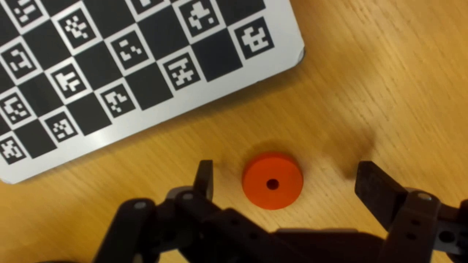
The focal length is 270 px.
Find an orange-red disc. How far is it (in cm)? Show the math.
Position in the image: (270, 173)
Edge pixels: (242, 180), (303, 180)
Size in pixels = 303 - 242 = 61 px
Actual size ≈ 3.6 cm
Depth = focal length × actual size / size in pixels = 270 × 3.6 / 61 = 15.9 cm
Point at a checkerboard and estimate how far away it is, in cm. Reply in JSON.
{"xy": [142, 74], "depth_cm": 14.0}
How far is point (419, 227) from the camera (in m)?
0.089
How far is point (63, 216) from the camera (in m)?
0.186
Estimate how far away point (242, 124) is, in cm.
16.1
